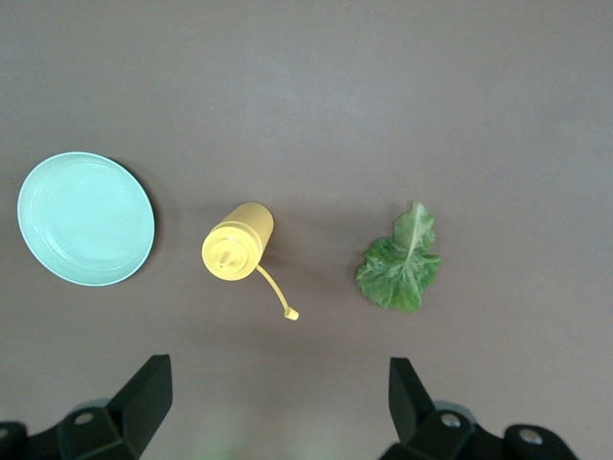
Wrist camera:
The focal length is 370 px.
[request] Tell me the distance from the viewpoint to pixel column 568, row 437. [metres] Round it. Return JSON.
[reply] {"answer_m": 0.64}
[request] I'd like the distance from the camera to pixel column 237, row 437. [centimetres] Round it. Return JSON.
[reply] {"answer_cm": 65}
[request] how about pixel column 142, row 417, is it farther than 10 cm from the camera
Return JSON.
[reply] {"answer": true}
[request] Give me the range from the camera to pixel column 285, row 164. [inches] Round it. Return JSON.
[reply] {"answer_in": 21}
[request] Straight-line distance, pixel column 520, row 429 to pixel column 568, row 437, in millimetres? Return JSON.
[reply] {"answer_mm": 734}
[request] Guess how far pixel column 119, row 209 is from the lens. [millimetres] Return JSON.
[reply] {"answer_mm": 549}
